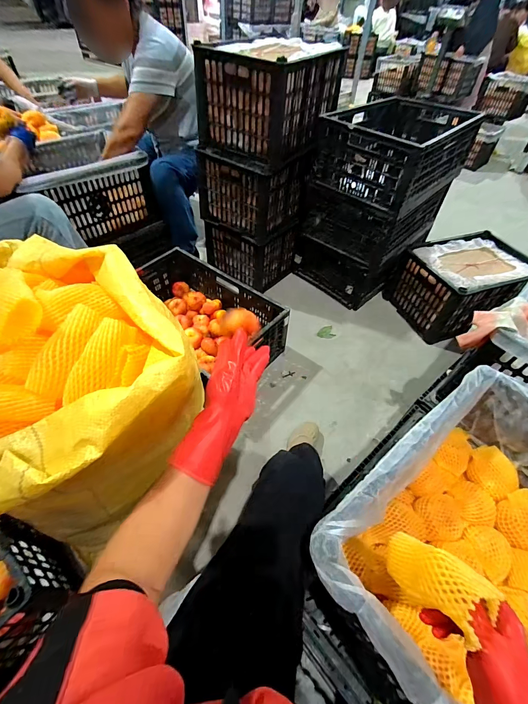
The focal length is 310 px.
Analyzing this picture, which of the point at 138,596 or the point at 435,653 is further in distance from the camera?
the point at 435,653

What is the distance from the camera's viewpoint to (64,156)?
143.7cm

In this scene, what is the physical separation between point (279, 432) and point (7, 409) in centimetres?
81.4

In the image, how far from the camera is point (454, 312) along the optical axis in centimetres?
126.8

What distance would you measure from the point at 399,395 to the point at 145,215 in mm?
1395

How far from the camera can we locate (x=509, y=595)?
20.86 inches

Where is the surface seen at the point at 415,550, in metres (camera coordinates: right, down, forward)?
(0.180, 0.236, 0.371)

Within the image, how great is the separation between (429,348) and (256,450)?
0.901 meters

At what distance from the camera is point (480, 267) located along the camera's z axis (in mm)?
1304

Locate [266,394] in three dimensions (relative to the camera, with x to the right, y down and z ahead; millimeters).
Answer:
(9, 160, 1190)

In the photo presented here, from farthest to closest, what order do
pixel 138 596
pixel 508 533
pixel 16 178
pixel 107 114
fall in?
pixel 107 114 → pixel 16 178 → pixel 508 533 → pixel 138 596

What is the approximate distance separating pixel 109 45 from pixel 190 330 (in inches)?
69.28

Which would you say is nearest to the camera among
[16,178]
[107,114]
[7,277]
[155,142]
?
[7,277]

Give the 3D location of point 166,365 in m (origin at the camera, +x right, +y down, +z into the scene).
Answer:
(-0.112, 0.015, 0.358)

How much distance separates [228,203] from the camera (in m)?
1.336

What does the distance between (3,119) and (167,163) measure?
59.4cm

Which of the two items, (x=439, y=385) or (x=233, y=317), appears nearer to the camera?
(x=233, y=317)

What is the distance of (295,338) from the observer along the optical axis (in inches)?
53.34

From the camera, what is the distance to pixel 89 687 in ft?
0.599

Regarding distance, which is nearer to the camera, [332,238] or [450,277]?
[450,277]

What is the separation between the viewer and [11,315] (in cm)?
38.9

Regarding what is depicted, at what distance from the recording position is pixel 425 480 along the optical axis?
66.0cm

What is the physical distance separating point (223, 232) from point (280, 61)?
68.3cm
